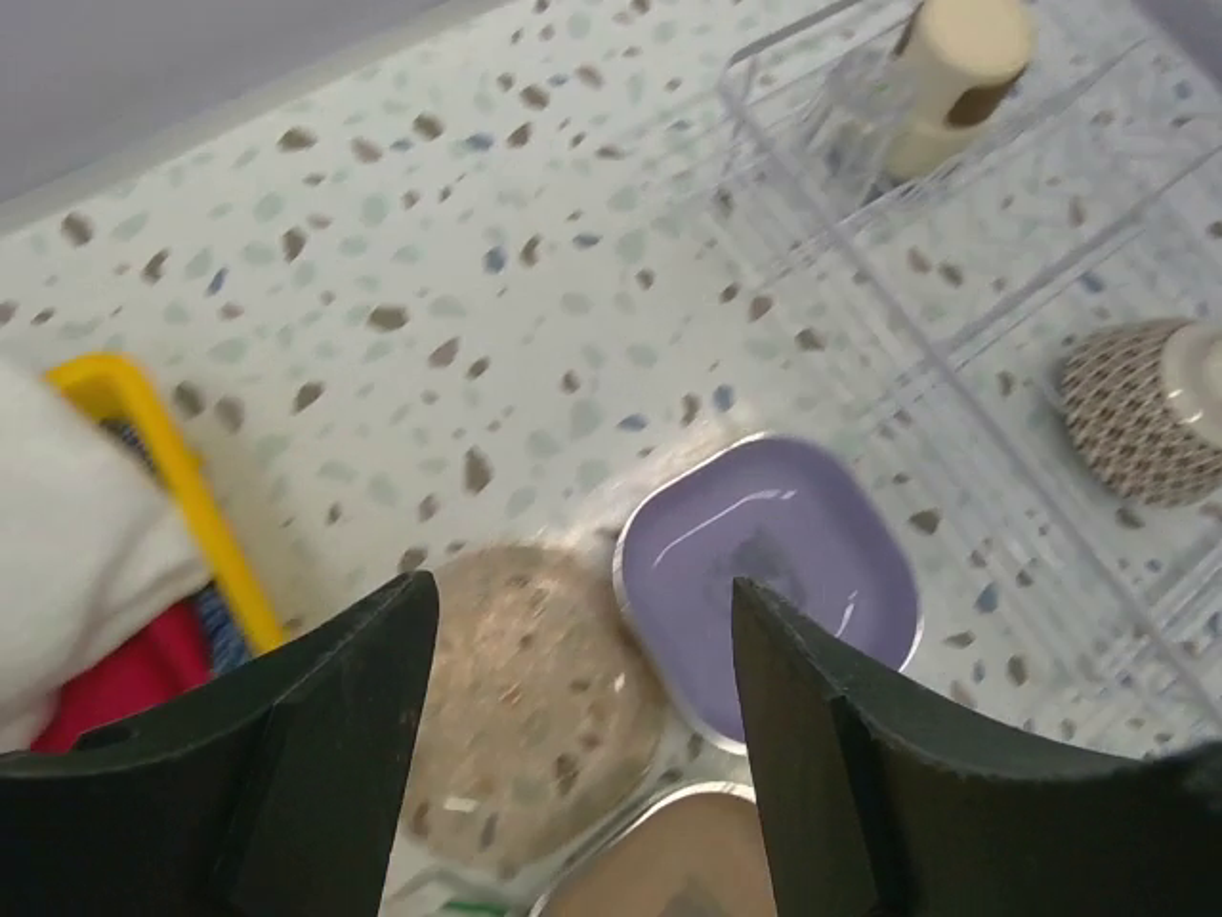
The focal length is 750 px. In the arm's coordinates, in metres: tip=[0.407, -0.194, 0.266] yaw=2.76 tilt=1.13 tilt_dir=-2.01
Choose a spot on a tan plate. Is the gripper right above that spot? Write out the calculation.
Tan plate: at (535, 700)
Where the gripper would land: (547, 644)
Offset right in the image ≈ -0.005 m
Offset up in the image ≈ -0.028 m
Image right, in the arm's axes = (cos(yaw), sin(yaw)) = (cos(2.76), sin(2.76)) = (-0.928, 0.372)
Image up, in the arm's axes = (-sin(yaw), cos(yaw)) = (-0.372, -0.928)
Move = offset right × image right + offset up × image up = -0.005 × (-0.928, 0.372) + (-0.028) × (-0.372, -0.928) = (0.015, 0.024) m
Target = tip + move = (0.407, -0.194) + (0.015, 0.024) = (0.422, -0.170) m
Distance to move = √(0.015² + 0.024²) = 0.028 m
Lined up (within 0.02 m)? 0.028 ≥ 0.02, so no
